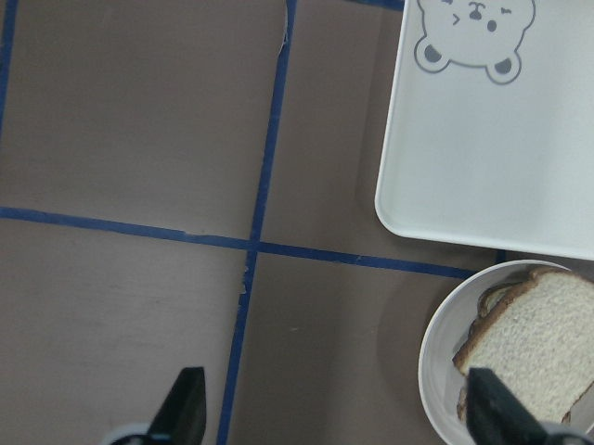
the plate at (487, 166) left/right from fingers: 14.6 cm to the right
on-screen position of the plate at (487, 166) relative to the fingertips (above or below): above
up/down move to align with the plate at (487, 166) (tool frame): 8.4 cm up
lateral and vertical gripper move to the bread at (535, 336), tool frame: 17.8 cm to the right, 5.3 cm down
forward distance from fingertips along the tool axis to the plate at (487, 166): 21.0 cm
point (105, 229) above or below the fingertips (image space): above
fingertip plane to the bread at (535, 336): 18.2 cm
